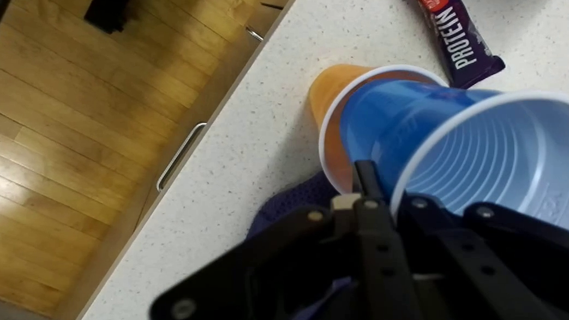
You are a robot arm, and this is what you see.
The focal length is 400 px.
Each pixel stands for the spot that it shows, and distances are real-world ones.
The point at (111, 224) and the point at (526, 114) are 4.5 ft apart.
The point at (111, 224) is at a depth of 4.4 ft.
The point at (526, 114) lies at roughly 0.5 ft from the camera.
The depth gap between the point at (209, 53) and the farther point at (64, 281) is 0.8 ft.
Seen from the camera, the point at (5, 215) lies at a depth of 4.3 ft.
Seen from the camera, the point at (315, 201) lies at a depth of 1.1 ft.
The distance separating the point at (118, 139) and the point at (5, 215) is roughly 1.5 ft.
